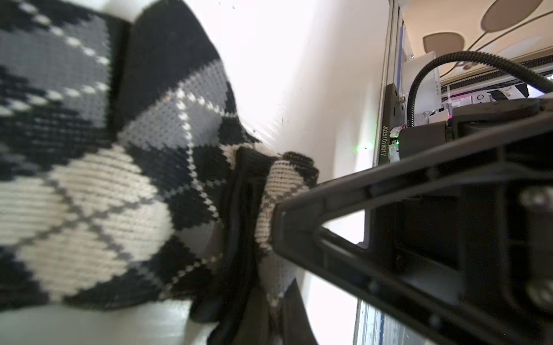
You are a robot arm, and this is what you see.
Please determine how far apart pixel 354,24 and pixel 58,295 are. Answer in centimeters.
Estimated: 29.3 centimeters.
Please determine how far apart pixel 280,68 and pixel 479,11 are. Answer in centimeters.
Estimated: 50.5 centimeters.
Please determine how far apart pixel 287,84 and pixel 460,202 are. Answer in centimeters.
Estimated: 10.6 centimeters.
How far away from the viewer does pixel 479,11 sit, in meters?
0.366 meters, roughly.
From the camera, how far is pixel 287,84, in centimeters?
Estimated at 12.9 centimeters.
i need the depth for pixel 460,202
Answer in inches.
Estimated at 2.4 inches.
